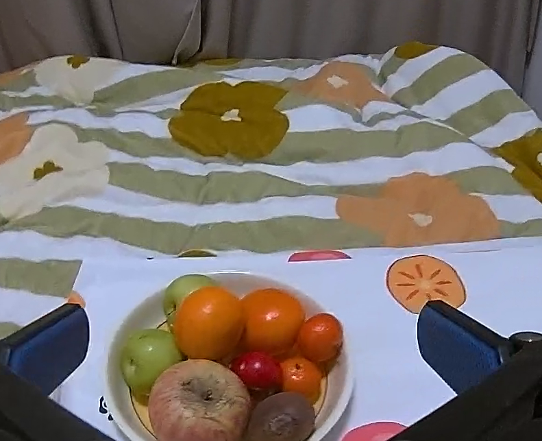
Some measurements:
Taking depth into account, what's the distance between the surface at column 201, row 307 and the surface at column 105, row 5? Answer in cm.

Estimated: 116.5 cm.

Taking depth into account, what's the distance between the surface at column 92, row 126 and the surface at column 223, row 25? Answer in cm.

Estimated: 50.0 cm.

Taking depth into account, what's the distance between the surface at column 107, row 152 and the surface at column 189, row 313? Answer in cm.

Estimated: 71.4 cm.

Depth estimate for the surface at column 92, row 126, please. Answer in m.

The surface at column 92, row 126 sits about 1.067 m away.

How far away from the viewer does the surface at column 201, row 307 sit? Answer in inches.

The depth is 14.4 in.

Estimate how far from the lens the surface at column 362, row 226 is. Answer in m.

Looks like 0.845 m.

